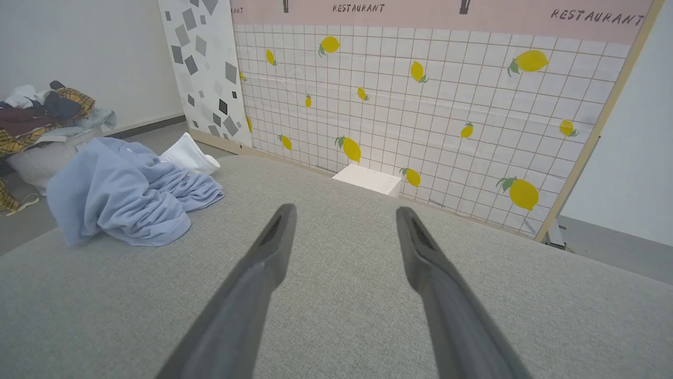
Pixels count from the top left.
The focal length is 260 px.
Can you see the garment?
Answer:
Yes
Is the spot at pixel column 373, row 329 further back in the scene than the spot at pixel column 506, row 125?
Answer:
No
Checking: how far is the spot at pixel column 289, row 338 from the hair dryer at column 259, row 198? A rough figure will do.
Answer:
Not in the image
